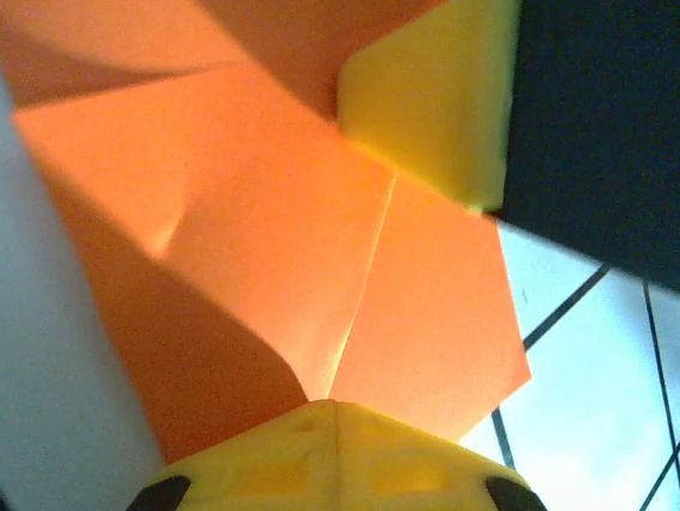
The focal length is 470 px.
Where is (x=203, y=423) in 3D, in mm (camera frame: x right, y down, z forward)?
(-24, 29, 80)

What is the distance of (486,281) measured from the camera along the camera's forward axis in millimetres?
126

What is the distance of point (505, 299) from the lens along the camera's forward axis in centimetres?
13.1

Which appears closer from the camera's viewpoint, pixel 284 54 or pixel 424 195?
pixel 284 54

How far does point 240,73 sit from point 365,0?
0.118 feet

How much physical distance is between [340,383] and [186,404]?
0.106ft

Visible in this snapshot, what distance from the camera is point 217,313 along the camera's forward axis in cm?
8.1

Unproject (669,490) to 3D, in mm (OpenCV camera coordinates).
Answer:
(140, 99, 203)

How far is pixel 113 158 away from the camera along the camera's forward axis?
71 millimetres

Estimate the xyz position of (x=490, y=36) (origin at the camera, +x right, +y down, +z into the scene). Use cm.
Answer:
(2.0, -2.9, 6.4)

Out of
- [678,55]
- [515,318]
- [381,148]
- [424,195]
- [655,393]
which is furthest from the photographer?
[655,393]

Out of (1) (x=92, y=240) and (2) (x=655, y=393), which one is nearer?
(1) (x=92, y=240)

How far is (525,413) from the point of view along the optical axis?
5.44 inches

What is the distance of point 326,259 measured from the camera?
95mm

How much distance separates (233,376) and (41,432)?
0.030 metres

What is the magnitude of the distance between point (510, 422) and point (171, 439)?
0.315 feet

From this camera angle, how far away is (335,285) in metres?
0.096

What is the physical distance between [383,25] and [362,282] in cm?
5.6

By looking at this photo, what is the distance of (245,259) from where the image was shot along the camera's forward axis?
0.084m

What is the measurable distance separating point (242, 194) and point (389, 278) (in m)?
0.039

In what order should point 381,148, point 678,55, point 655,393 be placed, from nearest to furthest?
point 678,55 < point 381,148 < point 655,393

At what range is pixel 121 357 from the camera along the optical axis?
72 mm

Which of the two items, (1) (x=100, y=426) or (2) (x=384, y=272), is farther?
(2) (x=384, y=272)
